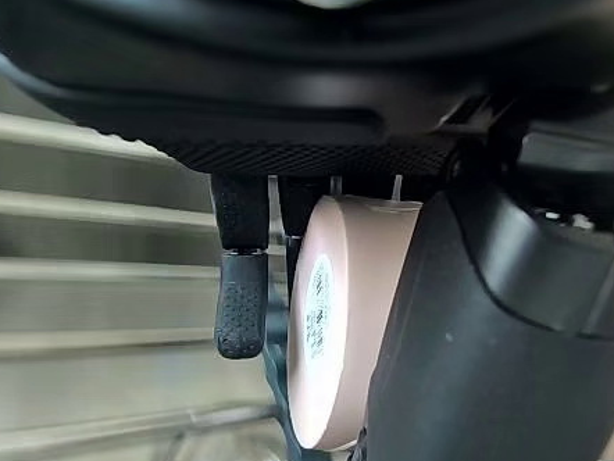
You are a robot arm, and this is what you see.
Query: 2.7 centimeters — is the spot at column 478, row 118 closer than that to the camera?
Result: no
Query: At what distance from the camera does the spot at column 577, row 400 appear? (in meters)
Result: 0.055 meters
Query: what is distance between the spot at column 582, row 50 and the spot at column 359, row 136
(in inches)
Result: 1.2 inches
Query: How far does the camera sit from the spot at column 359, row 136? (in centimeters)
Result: 6.6 centimeters
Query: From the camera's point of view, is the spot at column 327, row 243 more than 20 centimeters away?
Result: no
